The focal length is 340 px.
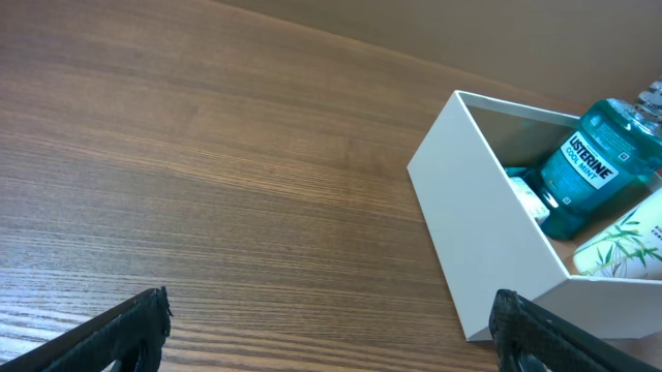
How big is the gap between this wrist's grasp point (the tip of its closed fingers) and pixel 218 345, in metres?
0.14

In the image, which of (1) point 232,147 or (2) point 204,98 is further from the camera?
(2) point 204,98

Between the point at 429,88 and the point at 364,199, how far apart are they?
29.3cm

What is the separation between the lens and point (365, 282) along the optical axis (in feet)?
0.86

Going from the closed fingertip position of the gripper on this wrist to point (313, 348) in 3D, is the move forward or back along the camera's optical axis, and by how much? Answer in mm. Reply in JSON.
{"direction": "forward", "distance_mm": 124}

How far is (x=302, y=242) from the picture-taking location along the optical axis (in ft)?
0.89

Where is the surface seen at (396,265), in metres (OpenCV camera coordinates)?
(0.054, 0.066, 0.282)

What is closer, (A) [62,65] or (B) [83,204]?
(B) [83,204]

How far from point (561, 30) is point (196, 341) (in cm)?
69.8

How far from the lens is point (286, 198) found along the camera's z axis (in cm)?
29.7

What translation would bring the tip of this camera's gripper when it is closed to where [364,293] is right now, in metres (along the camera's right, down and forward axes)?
(0.026, 0.048, 0.161)

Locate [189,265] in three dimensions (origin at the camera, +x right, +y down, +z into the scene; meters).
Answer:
(-0.099, 0.054, 0.233)

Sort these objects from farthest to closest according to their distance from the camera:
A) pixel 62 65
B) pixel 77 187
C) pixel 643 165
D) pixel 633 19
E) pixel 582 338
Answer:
pixel 633 19
pixel 62 65
pixel 643 165
pixel 77 187
pixel 582 338

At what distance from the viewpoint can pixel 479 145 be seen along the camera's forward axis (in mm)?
259

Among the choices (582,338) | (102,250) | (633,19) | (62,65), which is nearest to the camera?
(582,338)

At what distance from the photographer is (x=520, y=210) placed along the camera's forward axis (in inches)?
8.37

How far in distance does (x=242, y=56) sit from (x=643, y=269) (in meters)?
0.46

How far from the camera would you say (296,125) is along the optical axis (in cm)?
37.2

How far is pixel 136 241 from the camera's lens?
0.766 ft

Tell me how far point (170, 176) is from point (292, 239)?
0.378 feet

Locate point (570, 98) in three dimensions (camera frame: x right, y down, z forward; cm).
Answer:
(47.8, -17.7, 66.7)

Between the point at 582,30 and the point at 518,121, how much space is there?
0.40m

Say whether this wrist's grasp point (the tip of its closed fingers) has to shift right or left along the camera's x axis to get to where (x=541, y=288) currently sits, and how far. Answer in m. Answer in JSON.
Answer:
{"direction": "right", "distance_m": 0.122}

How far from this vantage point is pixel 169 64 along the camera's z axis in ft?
1.25

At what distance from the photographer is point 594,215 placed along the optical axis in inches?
13.12

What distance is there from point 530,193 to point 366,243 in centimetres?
19.6

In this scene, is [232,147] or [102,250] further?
[232,147]
